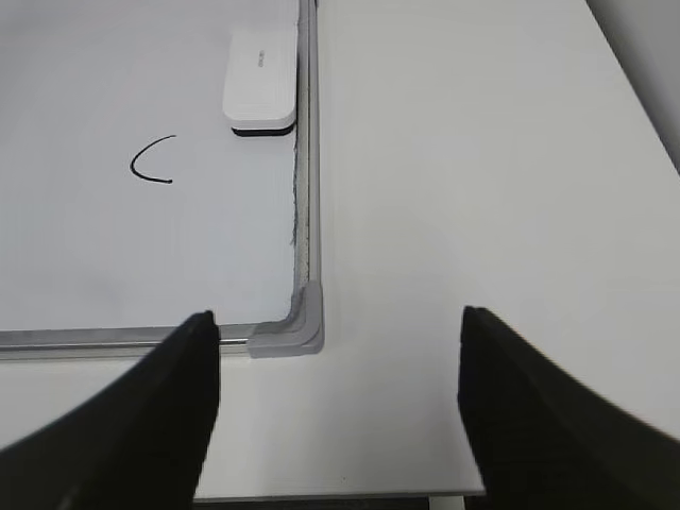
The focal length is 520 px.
Input: i need the depth for the spot at pixel x=646, y=71
Round it.
Output: Approximately 0.53 metres.
Input: Estimate the distance from the camera to the spot at pixel x=588, y=276. Round it.
Output: Roughly 0.39 metres.
Input: Which one's nearer, the spot at pixel x=534, y=89 or the spot at pixel x=356, y=273?
Output: the spot at pixel x=356, y=273
Input: Depth comparison between the spot at pixel x=247, y=126 and the spot at pixel x=662, y=406: which is farther?
Output: My answer is the spot at pixel x=247, y=126.
Input: If I drew a straight line from the spot at pixel x=662, y=406 to the spot at pixel x=534, y=89, how long would it be? Round it.
Output: About 0.31 metres apart.
Input: How far is the spot at pixel x=356, y=273 to the spot at pixel x=13, y=415? Round it.
Output: 0.25 metres
Input: At what distance from the camera does the spot at pixel x=13, y=415 appear? Round it.
Output: 0.34 metres, roughly.
Input: Any idea how far the spot at pixel x=588, y=276 is from the spot at pixel x=247, y=126? Round it.
Output: Around 0.30 metres.
